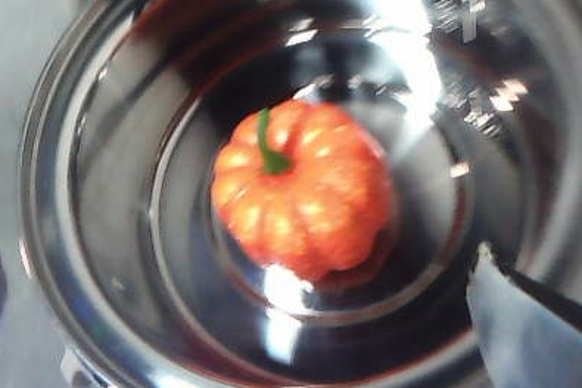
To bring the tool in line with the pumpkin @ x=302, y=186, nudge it right.
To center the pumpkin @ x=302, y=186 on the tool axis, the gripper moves 2.6 centimeters right and 4.4 centimeters down.
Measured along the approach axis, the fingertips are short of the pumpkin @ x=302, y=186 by 13.2 centimeters.
